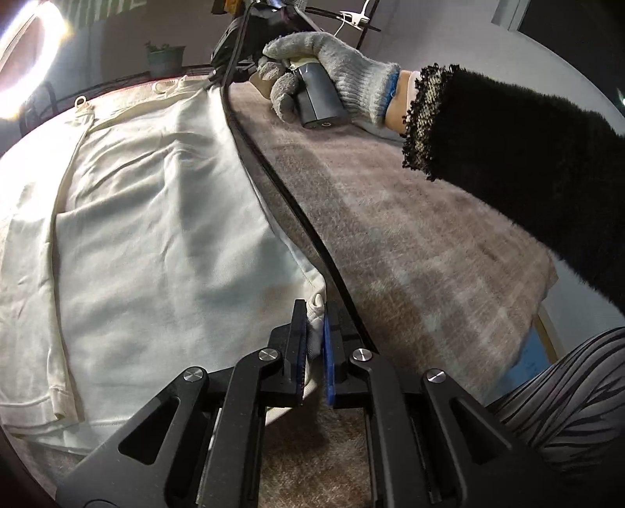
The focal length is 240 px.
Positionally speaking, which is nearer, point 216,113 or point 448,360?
point 448,360

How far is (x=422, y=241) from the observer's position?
22.0cm

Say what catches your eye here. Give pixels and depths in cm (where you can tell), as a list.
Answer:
- black cable (281,188)
- plaid blanket (410,242): 21.3 cm

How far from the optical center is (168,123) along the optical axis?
229 mm

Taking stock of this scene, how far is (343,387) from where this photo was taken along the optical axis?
0.227ft

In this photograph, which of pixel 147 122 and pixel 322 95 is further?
pixel 147 122

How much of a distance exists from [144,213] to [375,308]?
0.616 ft

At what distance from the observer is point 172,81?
1.132 ft

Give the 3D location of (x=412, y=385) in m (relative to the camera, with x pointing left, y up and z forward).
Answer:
(-0.033, -0.046, 0.067)

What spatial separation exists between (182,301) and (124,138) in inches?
9.27

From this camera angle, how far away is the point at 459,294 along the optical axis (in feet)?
0.63

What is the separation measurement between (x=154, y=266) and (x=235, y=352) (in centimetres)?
7.7

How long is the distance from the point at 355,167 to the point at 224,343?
22.8cm

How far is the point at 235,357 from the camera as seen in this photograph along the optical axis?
113 millimetres

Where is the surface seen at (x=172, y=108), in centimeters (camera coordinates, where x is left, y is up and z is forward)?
(20.0, 19.7, 25.6)

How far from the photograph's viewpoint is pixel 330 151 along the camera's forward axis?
0.27m

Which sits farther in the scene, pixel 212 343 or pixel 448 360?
pixel 448 360

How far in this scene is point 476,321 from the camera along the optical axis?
17.6 centimetres
